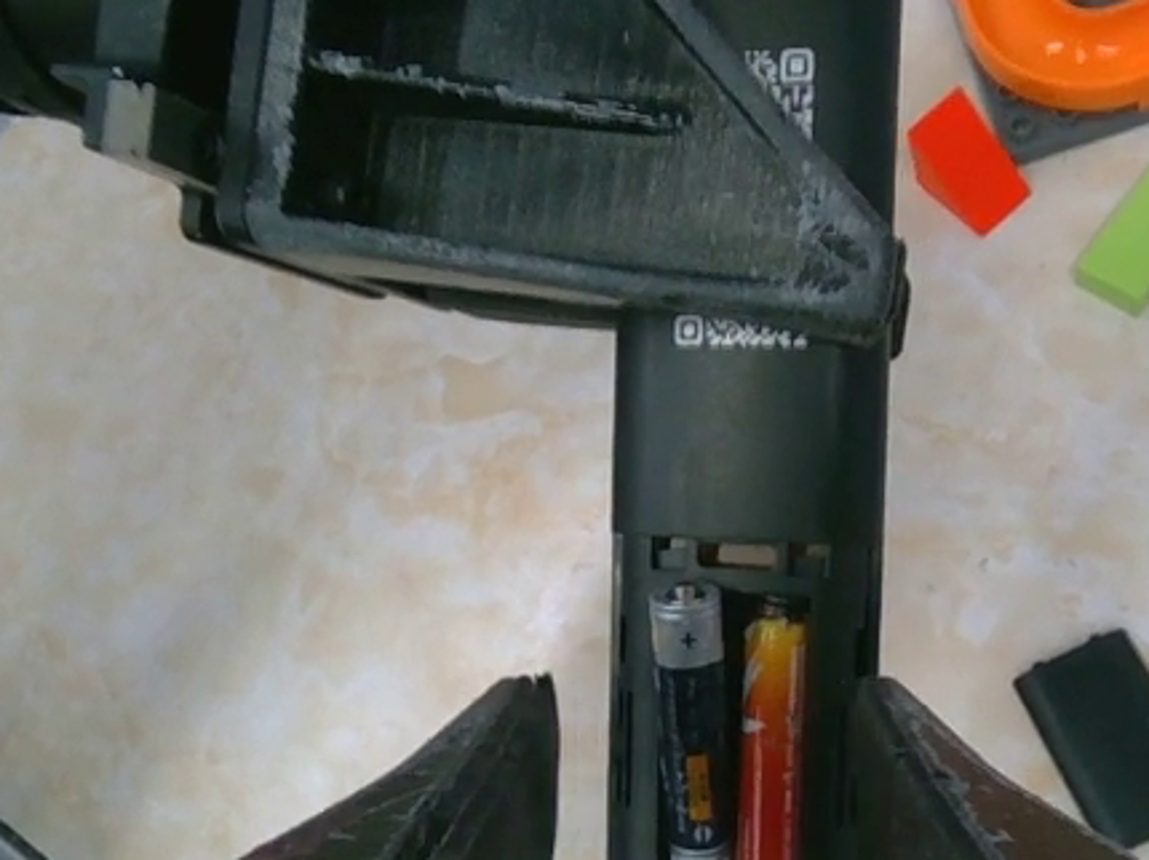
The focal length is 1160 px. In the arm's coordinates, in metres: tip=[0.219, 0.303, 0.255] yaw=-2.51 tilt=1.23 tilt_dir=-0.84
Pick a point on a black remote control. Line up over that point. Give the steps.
Black remote control: pixel (752, 442)
Going straight down, the gripper lands at: (730, 723)
Offset right in the image ≈ 0.007 m
Offset up in the image ≈ 0.036 m
Image right, in the arm's axes = (cos(yaw), sin(yaw)) = (cos(-2.51), sin(-2.51)) = (-0.807, -0.590)
Image up, in the arm's axes = (-sin(yaw), cos(yaw)) = (0.590, -0.807)
Move = offset right * image right + offset up * image up = 0.007 * (-0.807, -0.590) + 0.036 * (0.590, -0.807) = (0.016, -0.033) m
Goal = tip + move = (0.219, 0.303) + (0.016, -0.033) = (0.235, 0.270) m
Distance to move = sqrt(0.016^2 + (-0.033)^2) = 0.037 m
Lined up before the move (within 0.02 m)? 0.037 >= 0.02, so no
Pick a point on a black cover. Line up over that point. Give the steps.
Black cover: pixel (1115, 735)
Going straight down, the gripper lands at: (730, 723)
Offset right in the image ≈ 0.063 m
Offset up in the image ≈ 0.033 m
Image right, in the arm's axes = (cos(yaw), sin(yaw)) = (cos(-2.51), sin(-2.51)) = (-0.807, -0.590)
Image up, in the arm's axes = (-sin(yaw), cos(yaw)) = (0.590, -0.807)
Move = offset right * image right + offset up * image up = 0.063 * (-0.807, -0.590) + 0.033 * (0.590, -0.807) = (-0.031, -0.064) m
Goal = tip + move = (0.219, 0.303) + (-0.031, -0.064) = (0.188, 0.239) m
Distance to move = sqrt((-0.031)^2 + (-0.064)^2) = 0.071 m
Lined up before the move (within 0.02 m)? 0.071 >= 0.02, so no
